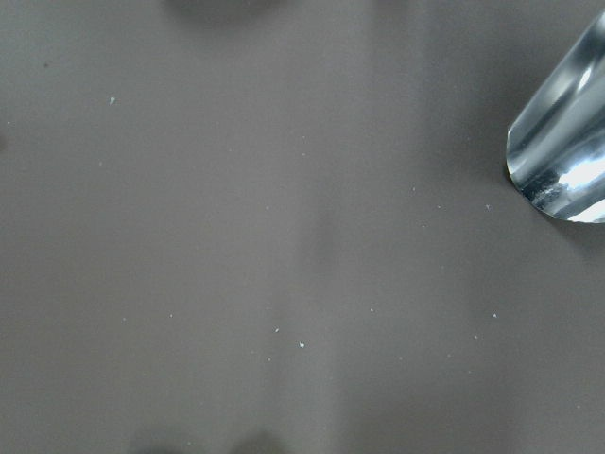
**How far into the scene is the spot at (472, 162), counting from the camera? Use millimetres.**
268

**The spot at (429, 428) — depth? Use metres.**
0.260

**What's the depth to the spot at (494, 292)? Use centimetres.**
25.7

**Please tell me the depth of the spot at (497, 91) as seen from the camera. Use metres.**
0.267

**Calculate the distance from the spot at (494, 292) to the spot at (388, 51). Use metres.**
0.169

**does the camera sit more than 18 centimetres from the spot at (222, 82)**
yes

